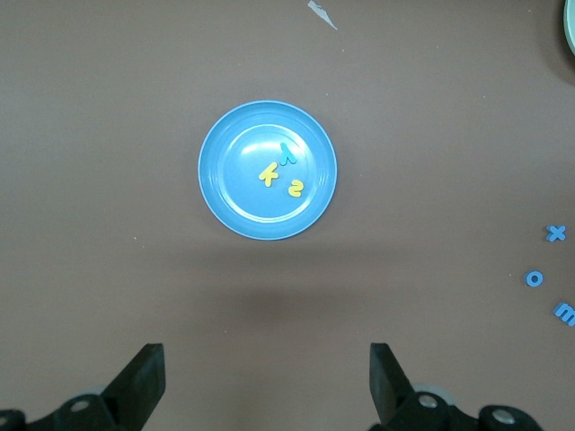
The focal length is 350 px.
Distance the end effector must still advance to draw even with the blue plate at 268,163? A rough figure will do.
14 inches

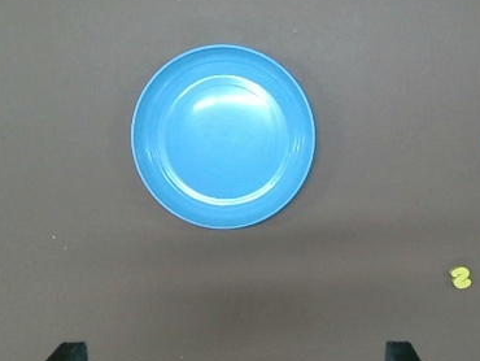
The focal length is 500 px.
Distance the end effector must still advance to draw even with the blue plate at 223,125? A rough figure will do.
16 inches

